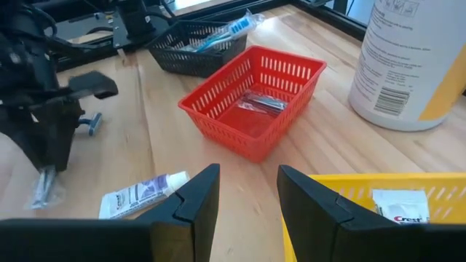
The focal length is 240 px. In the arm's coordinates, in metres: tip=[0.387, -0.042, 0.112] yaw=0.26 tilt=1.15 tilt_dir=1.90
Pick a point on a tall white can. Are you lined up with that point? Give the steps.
Tall white can: at (408, 86)
Going straight down, the gripper lands at: (266, 258)
Offset right in the picture: about 0.154 m
Offset up in the picture: about 0.129 m
Picture right, in the arm's axes = (cos(yaw), sin(yaw)) = (cos(0.26), sin(0.26)) = (0.966, 0.257)
Picture up, in the arm's axes = (-sin(yaw), cos(yaw)) = (-0.257, 0.966)
Move = offset right * picture right + offset up * picture up = 0.154 * (0.966, 0.257) + 0.129 * (-0.257, 0.966) = (0.116, 0.164) m
Goal = tip + move = (0.387, -0.042) + (0.116, 0.164) = (0.503, 0.122) m
Distance to move = sqrt(0.116^2 + 0.164^2) = 0.201 m
Lined up (within 0.02 m)? 0.201 >= 0.02, so no
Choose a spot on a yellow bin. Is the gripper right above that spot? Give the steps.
Yellow bin: at (442, 185)
Going straight down, the gripper lands at: (266, 258)
Offset right in the picture: about 0.132 m
Offset up in the picture: about 0.029 m
Picture right, in the arm's axes = (cos(yaw), sin(yaw)) = (cos(0.26), sin(0.26)) = (0.966, 0.257)
Picture up, in the arm's axes = (-sin(yaw), cos(yaw)) = (-0.257, 0.966)
Move = offset right * picture right + offset up * picture up = 0.132 * (0.966, 0.257) + 0.029 * (-0.257, 0.966) = (0.120, 0.062) m
Goal = tip + move = (0.387, -0.042) + (0.120, 0.062) = (0.507, 0.020) m
Distance to move = sqrt(0.120^2 + 0.062^2) = 0.135 m
Lined up (within 0.02 m)? 0.135 >= 0.02, so no
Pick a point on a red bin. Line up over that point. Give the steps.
Red bin: at (267, 71)
Going straight down, the gripper lands at: (266, 258)
Offset right in the picture: about 0.027 m
Offset up in the picture: about 0.238 m
Picture right, in the arm's axes = (cos(yaw), sin(yaw)) = (cos(0.26), sin(0.26)) = (0.966, 0.257)
Picture up, in the arm's axes = (-sin(yaw), cos(yaw)) = (-0.257, 0.966)
Move = offset right * picture right + offset up * picture up = 0.027 * (0.966, 0.257) + 0.238 * (-0.257, 0.966) = (-0.035, 0.237) m
Goal = tip + move = (0.387, -0.042) + (-0.035, 0.237) = (0.352, 0.195) m
Distance to move = sqrt((-0.035)^2 + 0.237^2) = 0.240 m
Lined up to begin with (within 0.02 m)? 0.240 >= 0.02, so no
